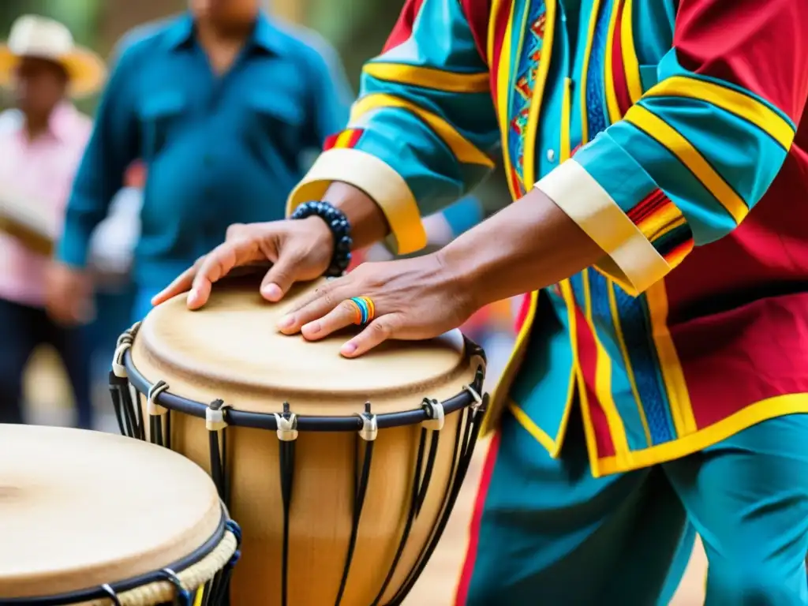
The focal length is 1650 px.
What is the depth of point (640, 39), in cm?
146.0
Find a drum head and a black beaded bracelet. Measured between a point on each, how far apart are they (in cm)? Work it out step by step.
Drum head: pixel (278, 356), depth ~ 140.8 cm
Black beaded bracelet: pixel (336, 230), depth ~ 163.1 cm
Gap across the image ~ 12.3 cm
Depth gap = 163.1 - 140.8 = 22.3 cm
Total distance = sqrt(gap across the image**2 + depth gap**2) = sqrt(12.3**2 + 22.3**2) = 25.5 cm
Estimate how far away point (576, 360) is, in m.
1.59
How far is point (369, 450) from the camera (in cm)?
138.2
